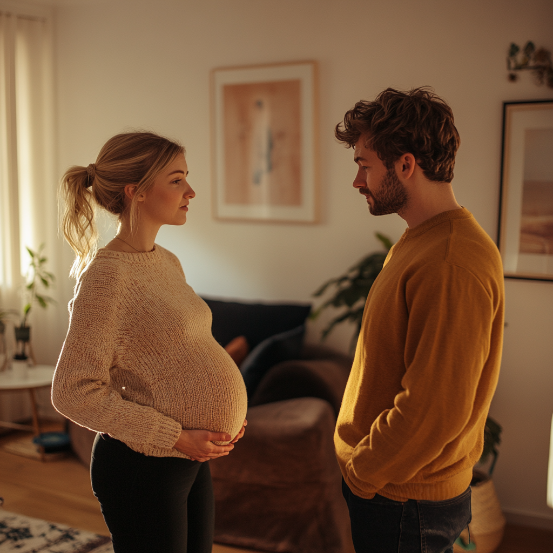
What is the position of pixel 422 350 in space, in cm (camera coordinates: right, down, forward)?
(25, 13, 99)

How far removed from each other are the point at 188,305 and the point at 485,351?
71 cm

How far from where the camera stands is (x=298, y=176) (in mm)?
3203

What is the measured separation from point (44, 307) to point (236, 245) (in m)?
1.33

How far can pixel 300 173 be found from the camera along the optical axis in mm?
3191

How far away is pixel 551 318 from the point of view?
264 cm

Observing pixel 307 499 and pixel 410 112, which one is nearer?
pixel 410 112

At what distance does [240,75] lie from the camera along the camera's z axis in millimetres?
3275

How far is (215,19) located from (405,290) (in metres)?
2.79

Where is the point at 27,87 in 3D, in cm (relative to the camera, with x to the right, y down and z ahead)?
(-165, -126, 377)

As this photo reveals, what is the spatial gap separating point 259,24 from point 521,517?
2919 millimetres

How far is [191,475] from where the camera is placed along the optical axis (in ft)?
4.45

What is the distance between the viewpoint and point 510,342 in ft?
8.89

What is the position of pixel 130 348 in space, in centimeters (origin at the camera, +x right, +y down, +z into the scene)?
(-33, 16, 128)

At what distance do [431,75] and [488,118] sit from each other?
0.36 m

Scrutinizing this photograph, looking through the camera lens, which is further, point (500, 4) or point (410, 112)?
point (500, 4)

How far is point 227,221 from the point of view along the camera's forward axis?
3.45 meters

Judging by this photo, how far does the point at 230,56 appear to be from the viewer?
130 inches

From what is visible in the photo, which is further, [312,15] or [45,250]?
[45,250]

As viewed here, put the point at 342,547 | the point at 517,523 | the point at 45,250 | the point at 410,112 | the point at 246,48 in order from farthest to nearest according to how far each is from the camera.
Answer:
1. the point at 45,250
2. the point at 246,48
3. the point at 517,523
4. the point at 342,547
5. the point at 410,112

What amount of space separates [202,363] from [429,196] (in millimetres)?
641

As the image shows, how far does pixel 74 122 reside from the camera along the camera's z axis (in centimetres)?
385

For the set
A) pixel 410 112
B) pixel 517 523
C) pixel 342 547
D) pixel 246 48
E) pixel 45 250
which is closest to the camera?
pixel 410 112
